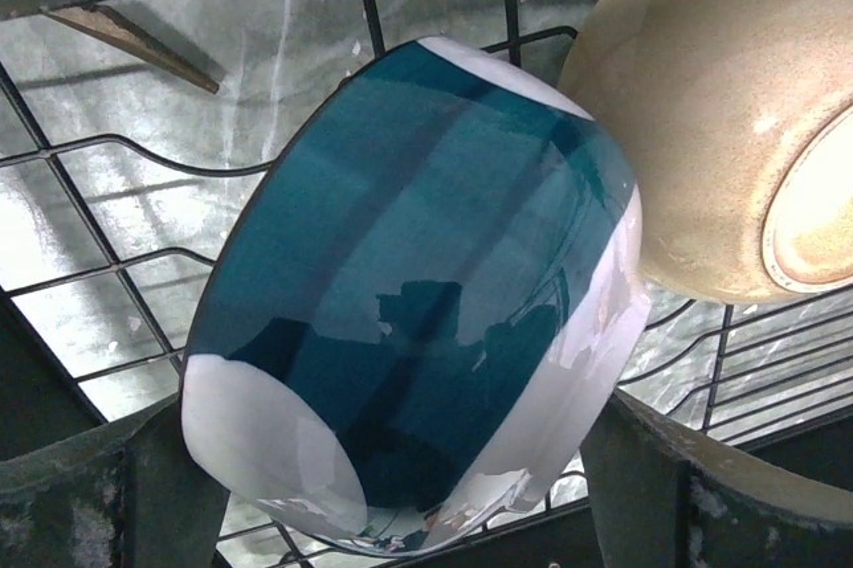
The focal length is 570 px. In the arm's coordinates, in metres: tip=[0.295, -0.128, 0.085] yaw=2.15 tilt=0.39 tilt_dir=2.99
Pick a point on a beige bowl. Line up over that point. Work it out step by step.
Beige bowl: pixel (802, 138)
Where the gripper would land: (361, 245)
Offset right in the image ≈ 0.085 m
Offset up in the image ≈ 0.061 m
Image right, in the arm's axes = (cos(yaw), sin(yaw)) = (cos(2.15), sin(2.15)) = (-0.547, 0.837)
Image up, in the arm's axes = (-sin(yaw), cos(yaw)) = (-0.837, -0.547)
Move = offset right × image right + offset up × image up = 0.085 × (-0.547, 0.837) + 0.061 × (-0.837, -0.547) = (-0.098, 0.038) m
Goal = tip + move = (0.295, -0.128) + (-0.098, 0.038) = (0.197, -0.090) m
Distance to move = √((-0.098)² + 0.038²) = 0.105 m
Lined up before the move (within 0.02 m)? 0.105 ≥ 0.02, so no
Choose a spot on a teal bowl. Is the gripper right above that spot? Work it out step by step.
Teal bowl: pixel (429, 257)
Where the gripper would land: (361, 245)
Offset right in the image ≈ -0.005 m, ignoring height (the point only appears right of the landing spot because of the viewpoint)
Offset up in the image ≈ 0.057 m, ignoring height (the point only appears below the landing spot because of the viewpoint)
Image right, in the arm's axes = (cos(yaw), sin(yaw)) = (cos(2.15), sin(2.15)) = (-0.547, 0.837)
Image up, in the arm's axes = (-sin(yaw), cos(yaw)) = (-0.837, -0.547)
Move = offset right × image right + offset up × image up = -0.005 × (-0.547, 0.837) + 0.057 × (-0.837, -0.547) = (-0.045, -0.035) m
Goal = tip + move = (0.295, -0.128) + (-0.045, -0.035) = (0.250, -0.163) m
Distance to move = √((-0.045)² + (-0.035)²) = 0.057 m
Lined up (within 0.02 m)? 0.057 ≥ 0.02, so no
